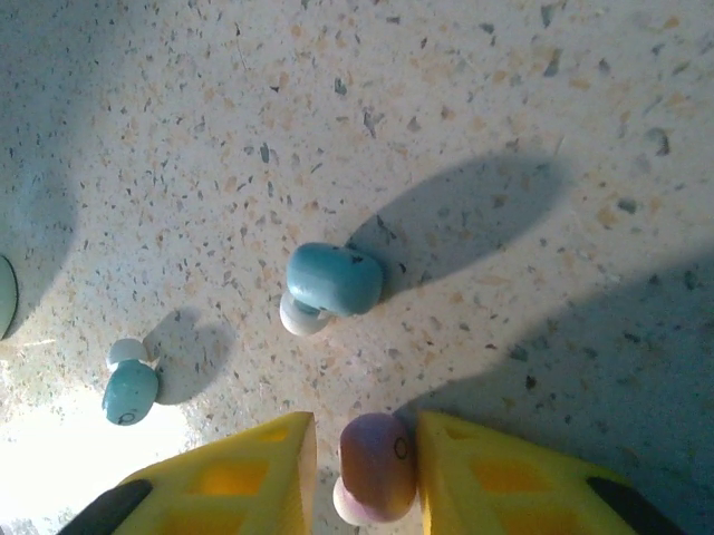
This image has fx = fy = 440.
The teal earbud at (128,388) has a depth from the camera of 13.5 cm.
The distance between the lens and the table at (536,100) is 7.7 cm.
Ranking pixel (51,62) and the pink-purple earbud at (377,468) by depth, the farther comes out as pixel (51,62).
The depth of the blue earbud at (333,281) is 8.7 cm.
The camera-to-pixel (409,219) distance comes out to 9.2 cm.
